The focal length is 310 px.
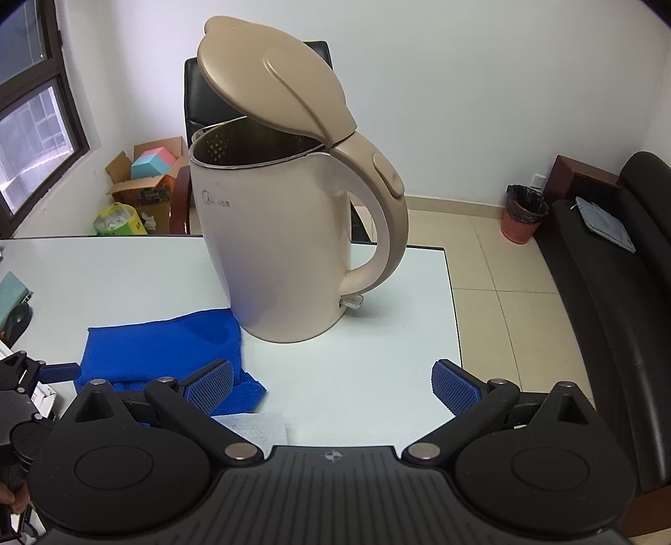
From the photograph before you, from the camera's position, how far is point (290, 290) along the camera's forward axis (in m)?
0.295

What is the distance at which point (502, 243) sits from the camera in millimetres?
1575

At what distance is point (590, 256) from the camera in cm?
103.0

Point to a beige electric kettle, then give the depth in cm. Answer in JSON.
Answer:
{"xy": [276, 251], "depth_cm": 25.7}

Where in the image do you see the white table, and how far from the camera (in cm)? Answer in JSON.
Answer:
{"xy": [126, 276], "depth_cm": 42.6}

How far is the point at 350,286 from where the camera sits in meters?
0.321

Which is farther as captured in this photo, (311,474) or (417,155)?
(417,155)

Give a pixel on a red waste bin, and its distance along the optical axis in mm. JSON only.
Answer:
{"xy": [522, 214], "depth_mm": 1424}

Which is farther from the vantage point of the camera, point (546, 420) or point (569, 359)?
point (569, 359)

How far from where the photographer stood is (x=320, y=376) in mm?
329

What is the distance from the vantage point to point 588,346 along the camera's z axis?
3.444 feet

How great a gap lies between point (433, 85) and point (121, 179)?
1680mm

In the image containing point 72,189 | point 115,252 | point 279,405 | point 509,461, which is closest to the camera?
point 509,461

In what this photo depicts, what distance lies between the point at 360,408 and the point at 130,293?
36.9 centimetres

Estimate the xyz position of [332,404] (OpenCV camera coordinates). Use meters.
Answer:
(-0.001, 0.119, 0.308)

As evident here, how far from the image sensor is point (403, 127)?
1.354m

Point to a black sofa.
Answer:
(609, 294)

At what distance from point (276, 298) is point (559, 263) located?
158.5cm

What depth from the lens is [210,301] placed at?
0.394 meters

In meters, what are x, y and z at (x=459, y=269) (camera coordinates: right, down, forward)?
(0.618, -0.092, 1.458)

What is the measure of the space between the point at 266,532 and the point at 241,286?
0.908 feet
